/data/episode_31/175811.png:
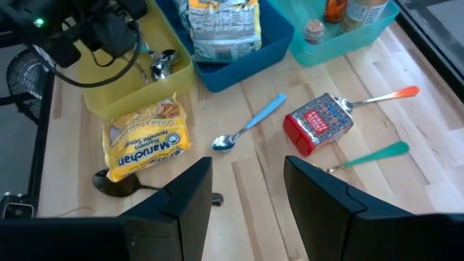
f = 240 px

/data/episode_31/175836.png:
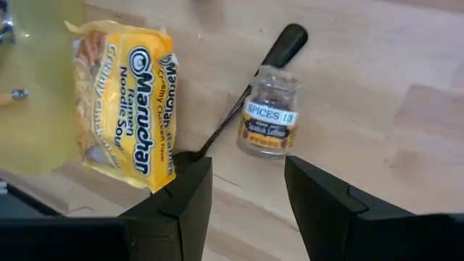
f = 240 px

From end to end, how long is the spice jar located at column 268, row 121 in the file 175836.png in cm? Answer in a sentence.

My estimate is 6.2cm.

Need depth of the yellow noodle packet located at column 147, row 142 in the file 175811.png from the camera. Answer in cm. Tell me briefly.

35.8cm, roughly.

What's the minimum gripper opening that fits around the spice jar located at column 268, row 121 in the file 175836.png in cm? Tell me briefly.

3.7cm wide.

